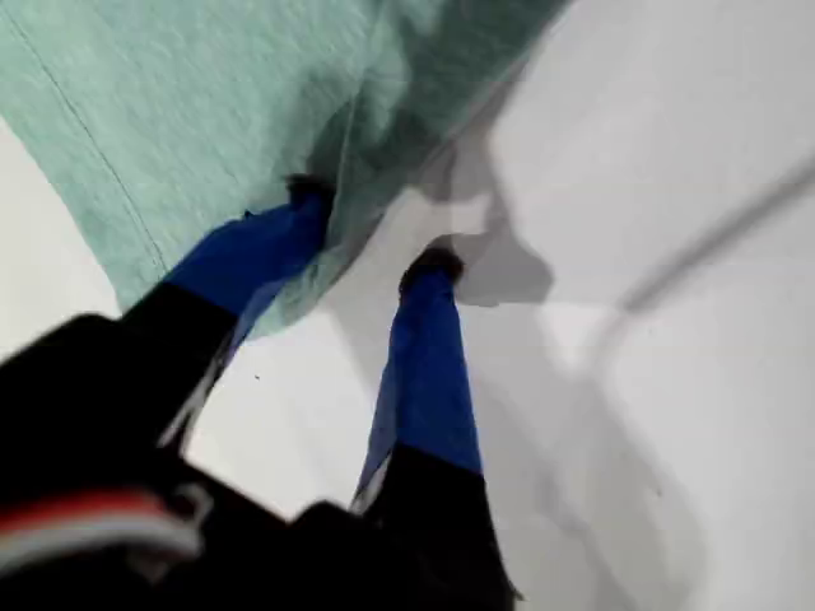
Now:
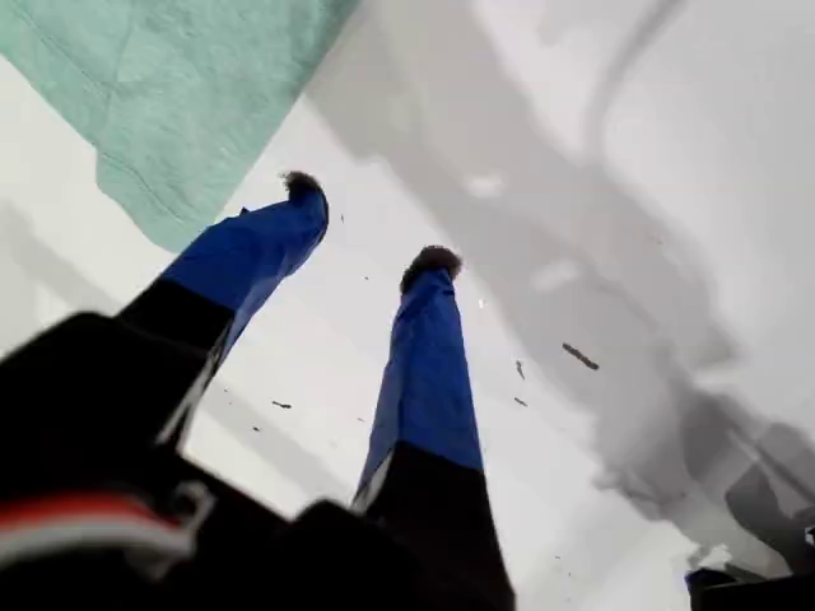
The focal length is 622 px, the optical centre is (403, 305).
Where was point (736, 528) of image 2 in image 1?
out of view
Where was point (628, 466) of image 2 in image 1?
out of view
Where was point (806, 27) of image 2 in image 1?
out of view
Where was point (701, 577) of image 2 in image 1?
out of view
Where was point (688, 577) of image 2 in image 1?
out of view
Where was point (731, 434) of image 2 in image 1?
out of view
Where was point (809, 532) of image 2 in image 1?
out of view
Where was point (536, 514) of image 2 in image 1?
out of view
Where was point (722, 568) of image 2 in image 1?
out of view
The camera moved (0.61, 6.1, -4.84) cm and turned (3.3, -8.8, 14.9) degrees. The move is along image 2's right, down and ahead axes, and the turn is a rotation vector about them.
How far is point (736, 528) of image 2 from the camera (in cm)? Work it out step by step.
Match in image 1: out of view, so can't triangulate
Depth ~ 24.5 cm
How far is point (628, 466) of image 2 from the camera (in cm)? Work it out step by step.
Match in image 1: out of view, so can't triangulate
Depth ~ 24.7 cm
